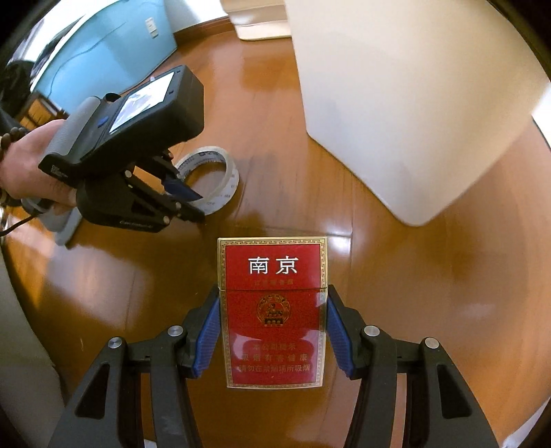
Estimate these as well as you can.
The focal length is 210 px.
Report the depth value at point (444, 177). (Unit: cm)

Close to 10.3 cm.

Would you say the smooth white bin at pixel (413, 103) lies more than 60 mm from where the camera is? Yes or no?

Yes.

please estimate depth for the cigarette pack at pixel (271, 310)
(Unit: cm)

The camera is 10.9 cm from the cigarette pack at pixel (271, 310).

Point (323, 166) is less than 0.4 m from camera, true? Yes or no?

Yes.

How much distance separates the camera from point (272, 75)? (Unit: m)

It's about 0.335 m away.

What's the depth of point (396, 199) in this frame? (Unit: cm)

Depth: 16.9 cm.

